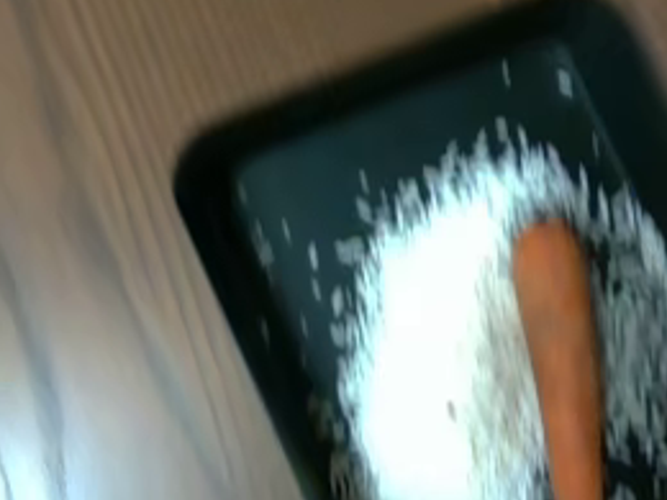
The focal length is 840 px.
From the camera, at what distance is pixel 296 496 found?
33.3 cm

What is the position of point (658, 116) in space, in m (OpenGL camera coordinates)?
(0.133, 0.055, -0.340)

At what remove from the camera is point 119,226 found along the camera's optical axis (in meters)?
0.346

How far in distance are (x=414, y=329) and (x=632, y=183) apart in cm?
11.3

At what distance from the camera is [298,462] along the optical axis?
1.075 feet

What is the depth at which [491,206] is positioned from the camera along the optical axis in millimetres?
349

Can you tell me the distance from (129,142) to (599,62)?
200mm

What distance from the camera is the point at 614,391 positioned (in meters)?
0.341

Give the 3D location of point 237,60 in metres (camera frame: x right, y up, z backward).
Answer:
(-0.041, 0.080, -0.357)

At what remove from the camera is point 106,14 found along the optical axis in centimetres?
35.8

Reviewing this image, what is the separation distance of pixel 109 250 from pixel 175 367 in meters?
0.056

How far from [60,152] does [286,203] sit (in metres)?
0.096

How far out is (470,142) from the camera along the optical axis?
0.353m

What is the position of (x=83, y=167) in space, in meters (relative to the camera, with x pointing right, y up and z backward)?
(-0.104, 0.034, -0.349)

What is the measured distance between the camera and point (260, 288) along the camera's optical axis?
0.342m

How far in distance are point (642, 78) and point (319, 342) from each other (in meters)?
0.171

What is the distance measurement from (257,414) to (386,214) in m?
0.097

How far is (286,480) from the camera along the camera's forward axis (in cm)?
33.4
